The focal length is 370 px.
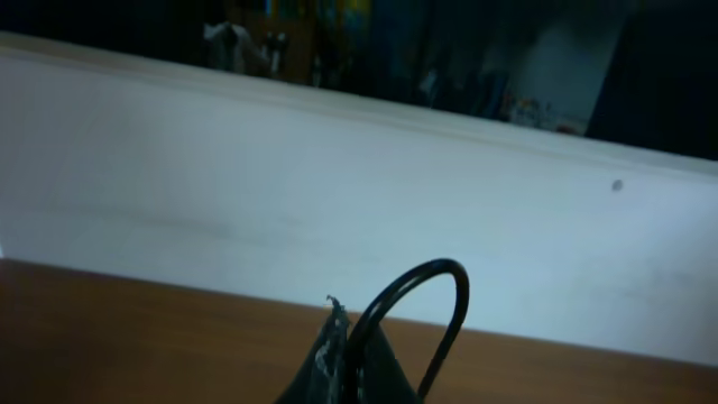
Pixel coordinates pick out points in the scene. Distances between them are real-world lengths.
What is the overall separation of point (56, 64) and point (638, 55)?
937 millimetres

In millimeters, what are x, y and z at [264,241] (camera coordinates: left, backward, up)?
(170, -648, -69)

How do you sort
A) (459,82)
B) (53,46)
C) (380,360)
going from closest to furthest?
(380,360) → (53,46) → (459,82)

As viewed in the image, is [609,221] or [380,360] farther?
[609,221]

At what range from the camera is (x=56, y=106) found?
0.562m

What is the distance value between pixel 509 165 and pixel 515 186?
0.131 ft

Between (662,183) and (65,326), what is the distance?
978 millimetres

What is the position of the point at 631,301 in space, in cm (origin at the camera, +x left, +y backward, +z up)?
(-52.2, -69.3, -18.9)

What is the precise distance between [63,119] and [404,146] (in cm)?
54.2

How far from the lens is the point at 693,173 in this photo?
593 mm

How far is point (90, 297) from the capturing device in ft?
1.993

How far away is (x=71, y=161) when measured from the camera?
595 millimetres

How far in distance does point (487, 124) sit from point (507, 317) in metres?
0.384

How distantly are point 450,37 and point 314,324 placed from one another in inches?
24.94

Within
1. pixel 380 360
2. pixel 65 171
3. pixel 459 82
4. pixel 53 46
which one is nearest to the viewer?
pixel 380 360

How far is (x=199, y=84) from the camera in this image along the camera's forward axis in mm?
548

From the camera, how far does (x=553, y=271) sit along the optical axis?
66.9 centimetres

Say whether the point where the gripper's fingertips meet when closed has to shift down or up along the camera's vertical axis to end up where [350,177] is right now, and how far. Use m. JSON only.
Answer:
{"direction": "up", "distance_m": 0.075}

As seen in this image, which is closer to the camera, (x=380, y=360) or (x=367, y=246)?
(x=380, y=360)

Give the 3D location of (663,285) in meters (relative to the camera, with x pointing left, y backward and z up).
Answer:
(-0.573, -0.679, -0.156)

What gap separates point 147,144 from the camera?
1.915 feet

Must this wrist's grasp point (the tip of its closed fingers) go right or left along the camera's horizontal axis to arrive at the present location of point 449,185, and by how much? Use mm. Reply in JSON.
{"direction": "right", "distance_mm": 150}

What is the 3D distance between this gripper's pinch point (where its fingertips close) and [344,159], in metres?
0.508

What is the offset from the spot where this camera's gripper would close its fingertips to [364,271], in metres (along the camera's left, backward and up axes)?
(-0.009, -0.575, -0.092)

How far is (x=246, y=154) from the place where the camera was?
1.933ft

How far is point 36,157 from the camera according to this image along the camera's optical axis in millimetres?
593

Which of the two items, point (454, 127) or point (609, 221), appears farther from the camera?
point (609, 221)
